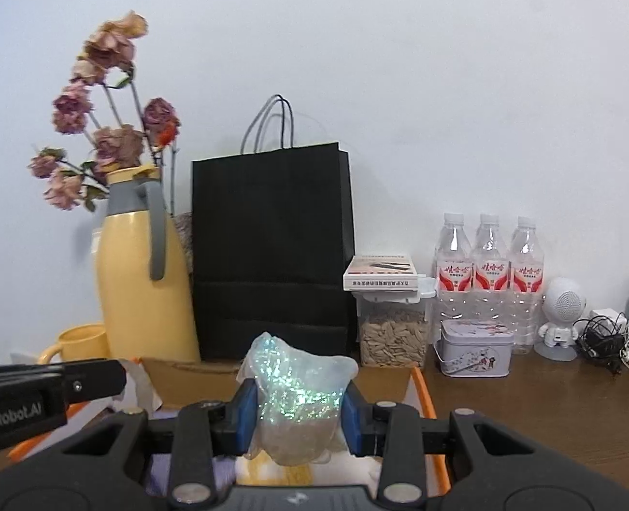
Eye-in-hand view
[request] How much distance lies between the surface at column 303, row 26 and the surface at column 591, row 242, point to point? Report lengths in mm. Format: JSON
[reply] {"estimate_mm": 650}
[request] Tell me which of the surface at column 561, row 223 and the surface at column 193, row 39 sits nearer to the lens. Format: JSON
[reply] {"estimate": "surface at column 561, row 223"}
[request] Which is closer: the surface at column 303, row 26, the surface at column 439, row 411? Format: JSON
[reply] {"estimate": "surface at column 439, row 411"}
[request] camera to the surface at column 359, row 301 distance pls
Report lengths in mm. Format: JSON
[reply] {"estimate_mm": 498}
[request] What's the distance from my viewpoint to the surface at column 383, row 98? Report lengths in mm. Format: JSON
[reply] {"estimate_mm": 569}
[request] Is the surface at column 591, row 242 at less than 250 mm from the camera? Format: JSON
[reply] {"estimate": false}
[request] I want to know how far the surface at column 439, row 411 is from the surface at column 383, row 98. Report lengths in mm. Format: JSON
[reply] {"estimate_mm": 493}
